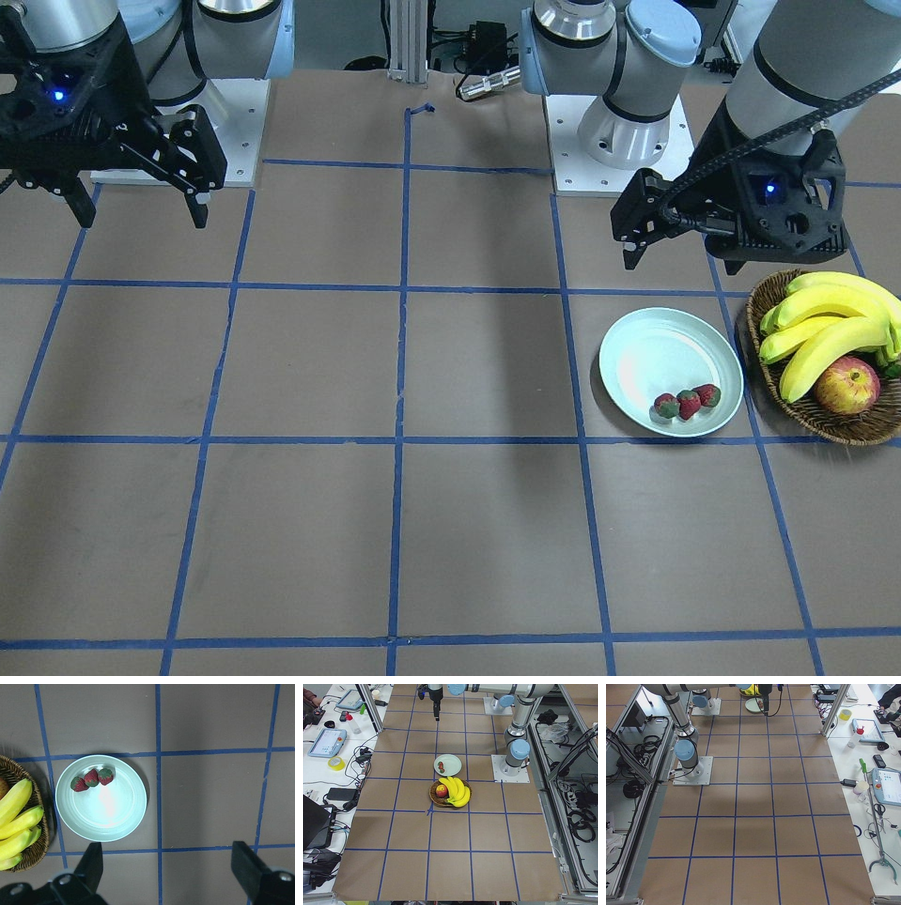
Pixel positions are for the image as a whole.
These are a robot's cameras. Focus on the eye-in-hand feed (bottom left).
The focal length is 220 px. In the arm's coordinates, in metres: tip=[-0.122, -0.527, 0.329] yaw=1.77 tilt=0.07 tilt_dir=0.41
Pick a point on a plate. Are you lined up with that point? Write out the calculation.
Plate: at (106, 817)
Where the gripper would land: (157, 771)
Gap right in the image ≈ -0.118 m
Gap up in the image ≈ -0.106 m
Image right, in the arm's axes = (cos(yaw), sin(yaw)) = (cos(1.77), sin(1.77)) = (-0.198, 0.980)
Image up, in the arm's axes = (-sin(yaw), cos(yaw)) = (-0.980, -0.198)
Move = gap right * image right + gap up * image up = -0.118 * (-0.198, 0.980) + (-0.106) * (-0.980, -0.198) = (0.127, -0.095) m
Goal = tip + move = (-0.122, -0.527) + (0.127, -0.095) = (0.005, -0.622) m
Length of the move = sqrt(0.127^2 + (-0.095)^2) = 0.159 m
Lined up (within 0.02 m)? 0.159 >= 0.02, so no
